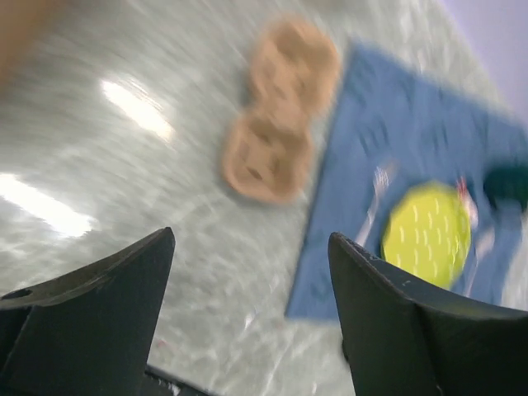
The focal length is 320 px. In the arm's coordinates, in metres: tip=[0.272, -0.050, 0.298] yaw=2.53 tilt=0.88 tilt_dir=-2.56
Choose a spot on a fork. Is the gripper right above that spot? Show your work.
Fork: at (384, 175)
Where the gripper would land: (169, 196)
Gap right in the image ~ 0.331 m
Gap up in the image ~ 0.029 m
Image right, in the arm's axes = (cos(yaw), sin(yaw)) = (cos(2.53), sin(2.53)) = (-0.819, 0.574)
Image up, in the arm's axes = (-sin(yaw), cos(yaw)) = (-0.574, -0.819)
Move = gap right * image right + gap up * image up = 0.331 * (-0.819, 0.574) + 0.029 * (-0.574, -0.819) = (-0.288, 0.166) m
Target = tip + move = (0.272, -0.050) + (-0.288, 0.166) = (-0.016, 0.116) m
Distance to move = sqrt((-0.288)**2 + 0.166**2) = 0.332 m
Lined up (within 0.02 m)? 0.332 >= 0.02, so no
